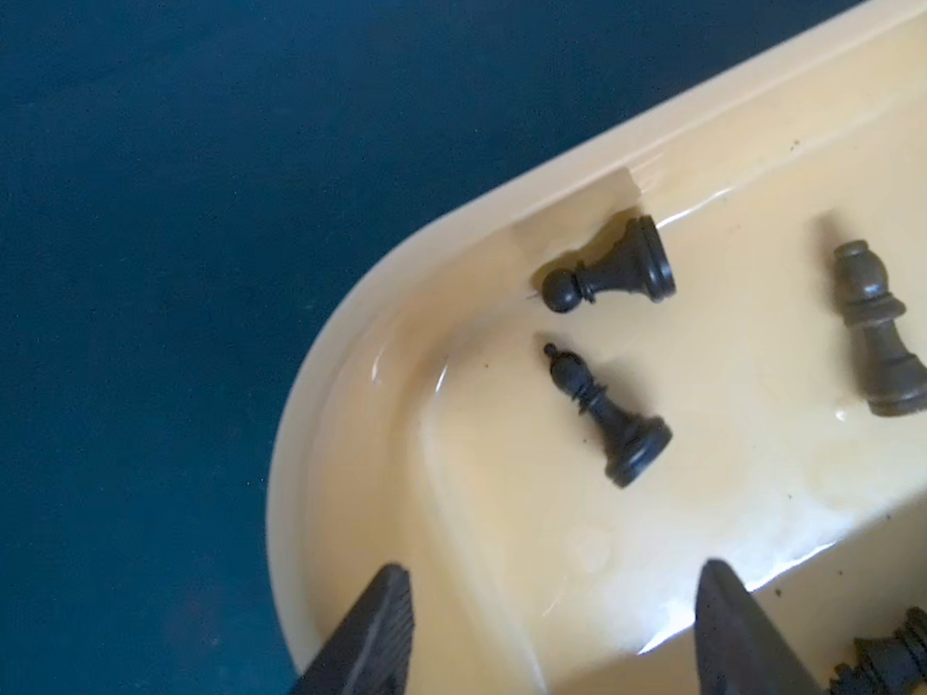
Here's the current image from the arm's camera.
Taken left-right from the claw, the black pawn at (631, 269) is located 19 mm to the right.
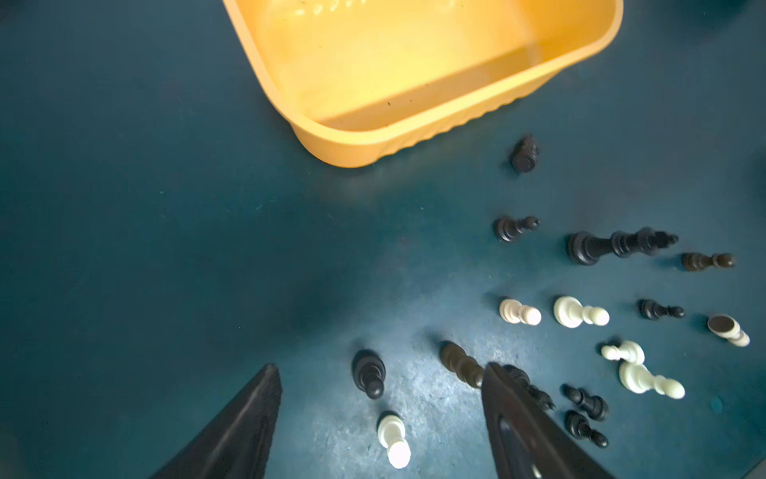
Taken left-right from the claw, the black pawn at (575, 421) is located 138 mm to the right.
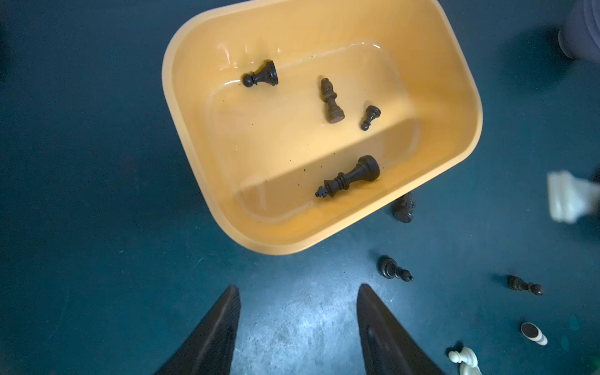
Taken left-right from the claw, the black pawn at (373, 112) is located 80 mm to the right.
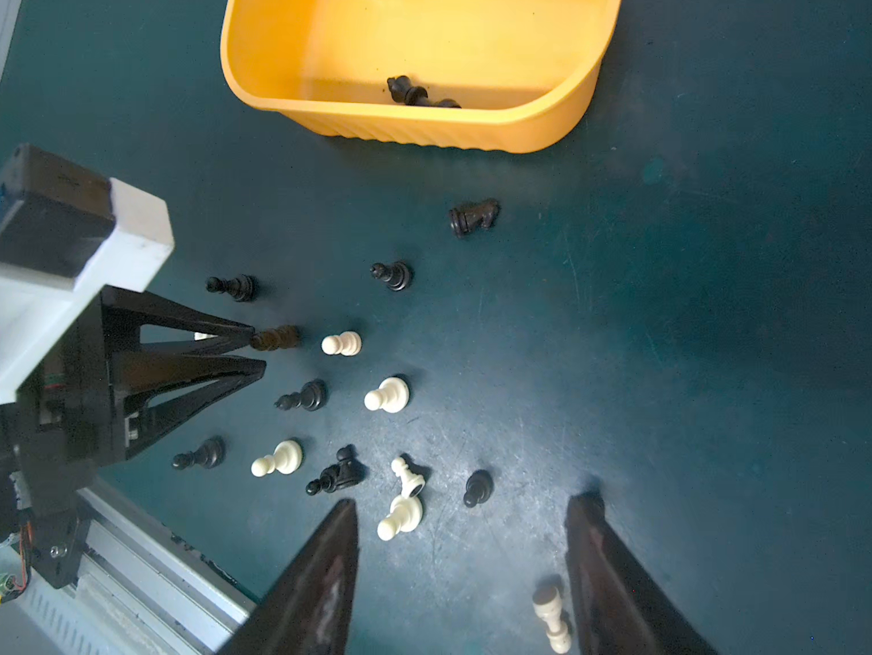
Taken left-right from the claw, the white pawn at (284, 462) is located 120 mm to the left.
